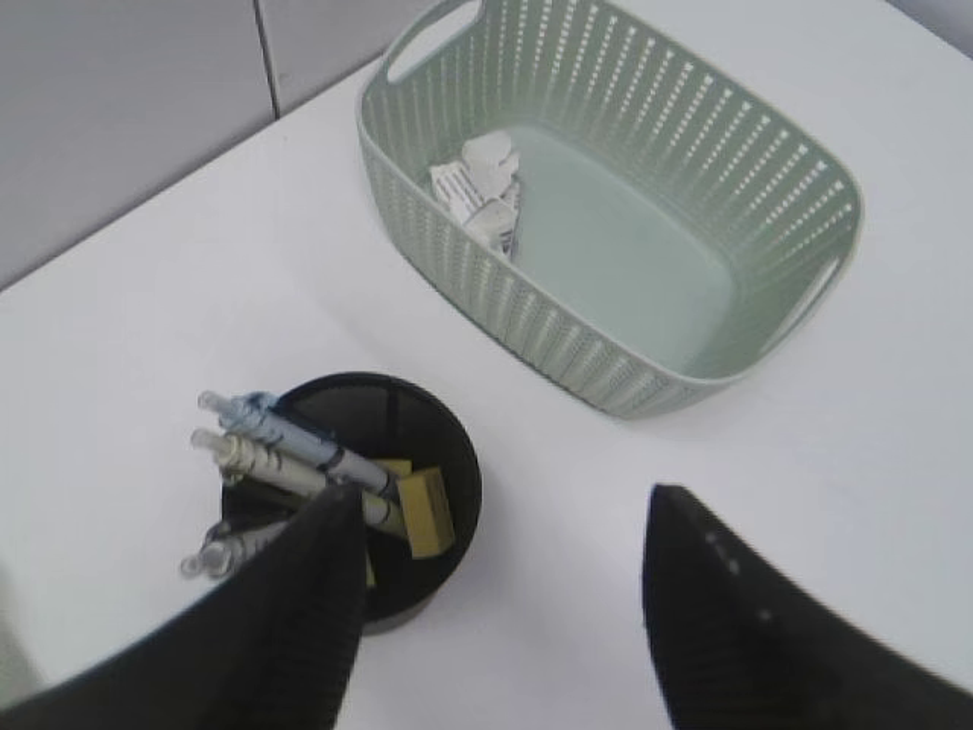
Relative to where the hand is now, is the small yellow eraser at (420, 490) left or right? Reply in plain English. Looks like left.
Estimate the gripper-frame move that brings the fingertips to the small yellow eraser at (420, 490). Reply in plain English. It's 28 mm left, 83 mm down and 144 mm forward in the gripper's frame.
